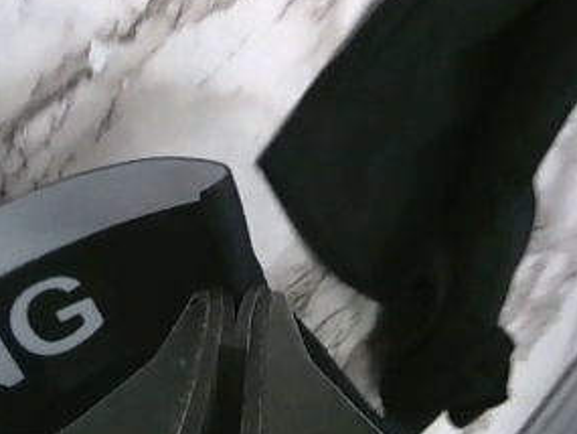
<question>Estimate the distance that separates point column 177, row 29 and point column 399, row 159. Give it in centimetres. A rough figure will do. Answer in a sentence.</question>
<answer>Going straight from point column 177, row 29 to point column 399, row 159 covers 11 cm.</answer>
<question>Determine whether point column 177, row 29 or point column 399, row 159 is closer to the camera. Answer in a sentence.</question>
<answer>Of point column 177, row 29 and point column 399, row 159, the one in front from the camera's view is point column 177, row 29.</answer>
<question>I wonder if point column 567, row 364 is further away from the camera than point column 456, row 422.</question>
<answer>yes</answer>
<question>Which of point column 438, row 169 and point column 565, row 177 is at the front, depth-wise? Answer in a sentence.</question>
<answer>Of point column 438, row 169 and point column 565, row 177, the camera is closer to point column 438, row 169.</answer>
<question>Compute the depth of point column 450, row 39 in camera coordinates. Give it in centimetres. A rough figure will do. Answer in a sentence.</question>
<answer>In camera coordinates, point column 450, row 39 has a depth of 28 cm.</answer>
